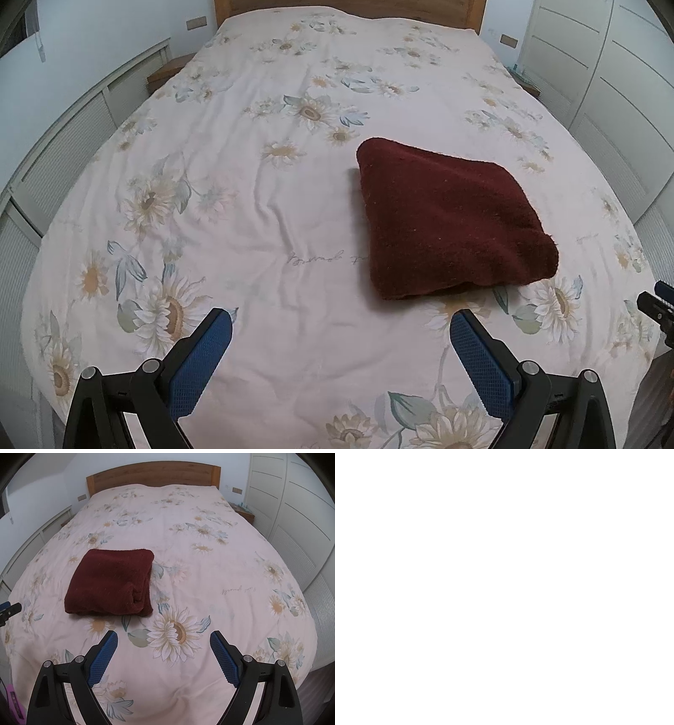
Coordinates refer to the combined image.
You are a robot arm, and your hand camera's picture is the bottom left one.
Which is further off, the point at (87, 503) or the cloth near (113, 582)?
the point at (87, 503)
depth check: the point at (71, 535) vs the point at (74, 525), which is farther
That would be the point at (74, 525).
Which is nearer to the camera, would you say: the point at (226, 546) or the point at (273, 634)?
The point at (273, 634) is closer.
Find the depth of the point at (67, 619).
The camera is 30.8 cm from the point at (67, 619).
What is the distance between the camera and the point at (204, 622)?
About 30.5 cm from the camera.
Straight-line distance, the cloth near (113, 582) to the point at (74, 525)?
Somewhere around 97.1 cm.
